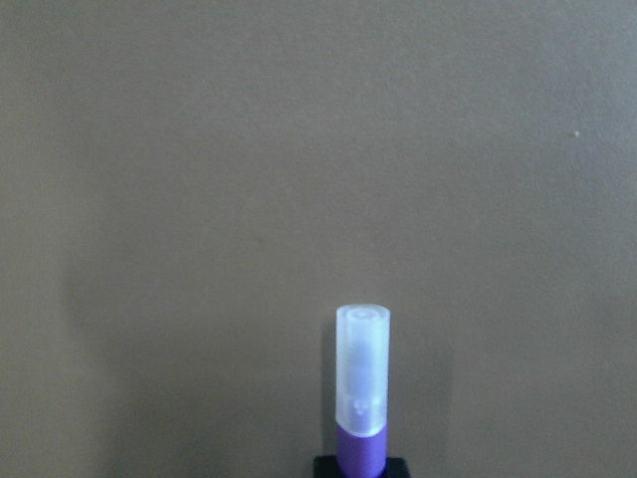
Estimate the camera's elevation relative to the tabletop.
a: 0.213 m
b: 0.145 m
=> b
